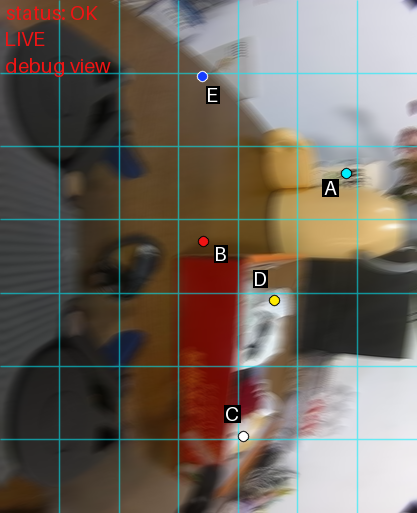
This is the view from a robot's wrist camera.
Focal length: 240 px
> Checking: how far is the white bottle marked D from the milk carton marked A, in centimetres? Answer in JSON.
{"result_cm": 33.9}
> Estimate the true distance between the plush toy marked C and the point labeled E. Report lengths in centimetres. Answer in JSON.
{"result_cm": 47.2}
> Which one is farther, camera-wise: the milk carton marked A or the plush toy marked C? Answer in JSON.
{"result": "milk carton"}
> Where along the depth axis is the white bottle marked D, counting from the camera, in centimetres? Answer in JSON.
{"result_cm": 28.8}
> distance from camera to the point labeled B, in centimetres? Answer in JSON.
{"result_cm": 26.3}
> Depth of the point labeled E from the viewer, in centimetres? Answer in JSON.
{"result_cm": 24.9}
